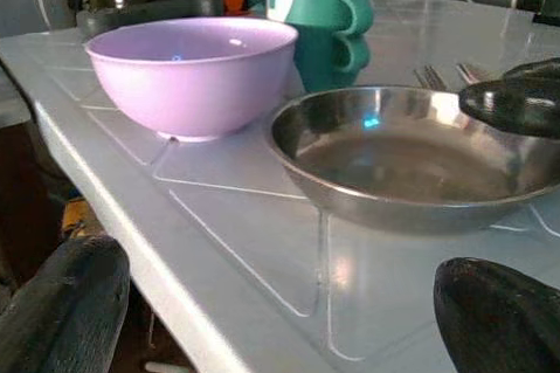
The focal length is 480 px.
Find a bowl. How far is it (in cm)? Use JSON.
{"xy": [193, 80], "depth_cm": 27.4}
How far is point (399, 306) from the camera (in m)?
0.19
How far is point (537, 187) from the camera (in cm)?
23.3
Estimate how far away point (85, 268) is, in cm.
8.1
